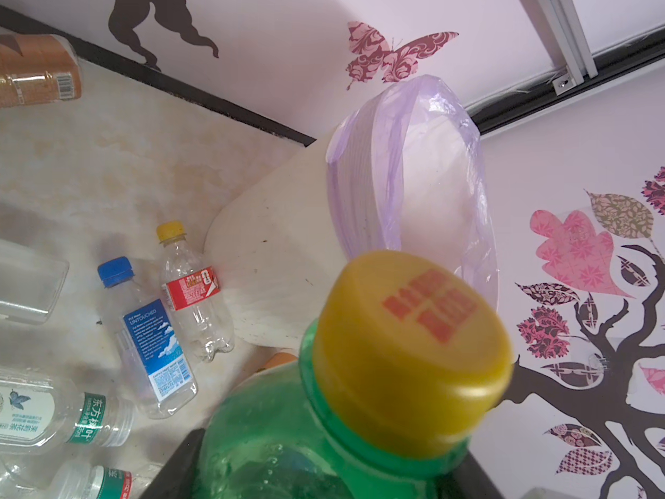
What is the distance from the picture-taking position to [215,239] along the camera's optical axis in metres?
0.457

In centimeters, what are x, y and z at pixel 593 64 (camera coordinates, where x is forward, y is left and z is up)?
(58.7, -41.5, 27.6)

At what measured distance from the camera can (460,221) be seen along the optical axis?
1.548ft

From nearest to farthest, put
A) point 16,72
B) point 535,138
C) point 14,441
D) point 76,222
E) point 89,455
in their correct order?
point 14,441 < point 16,72 < point 89,455 < point 76,222 < point 535,138

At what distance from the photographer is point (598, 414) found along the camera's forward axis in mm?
604

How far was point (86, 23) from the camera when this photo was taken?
41.4 cm

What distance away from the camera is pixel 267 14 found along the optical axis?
0.461 meters

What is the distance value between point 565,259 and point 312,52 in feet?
1.780

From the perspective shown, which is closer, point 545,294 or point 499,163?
point 545,294

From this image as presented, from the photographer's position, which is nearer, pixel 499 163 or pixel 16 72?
pixel 16 72

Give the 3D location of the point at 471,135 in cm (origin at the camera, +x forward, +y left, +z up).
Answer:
(43.3, -16.4, 12.7)

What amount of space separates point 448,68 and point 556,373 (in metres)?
0.532

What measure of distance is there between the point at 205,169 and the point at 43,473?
36.6 centimetres

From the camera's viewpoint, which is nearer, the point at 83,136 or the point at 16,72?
the point at 16,72

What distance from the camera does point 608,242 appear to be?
0.611 metres

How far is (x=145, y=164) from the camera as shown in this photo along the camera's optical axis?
17.29 inches

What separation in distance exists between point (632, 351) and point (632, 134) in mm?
324

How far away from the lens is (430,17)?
510mm

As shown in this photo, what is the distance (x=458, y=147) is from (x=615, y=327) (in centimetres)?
41.0

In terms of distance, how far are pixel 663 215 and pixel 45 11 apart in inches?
34.62

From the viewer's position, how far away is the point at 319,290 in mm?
327

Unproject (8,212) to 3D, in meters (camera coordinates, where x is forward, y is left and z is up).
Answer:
(0.328, 0.315, 0.034)

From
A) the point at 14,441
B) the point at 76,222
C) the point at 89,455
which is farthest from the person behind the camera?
the point at 76,222
